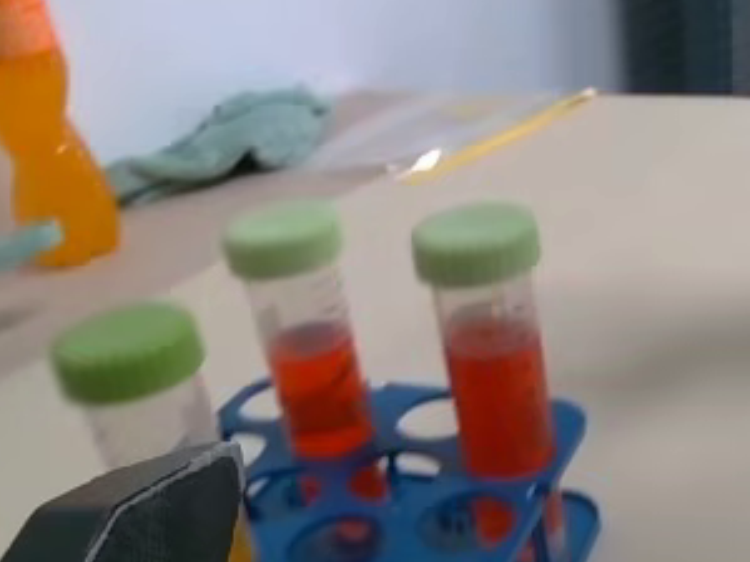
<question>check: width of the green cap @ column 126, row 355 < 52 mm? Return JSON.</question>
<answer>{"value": true}</answer>
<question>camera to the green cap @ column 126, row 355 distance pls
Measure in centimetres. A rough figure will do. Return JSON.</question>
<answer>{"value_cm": 22}</answer>
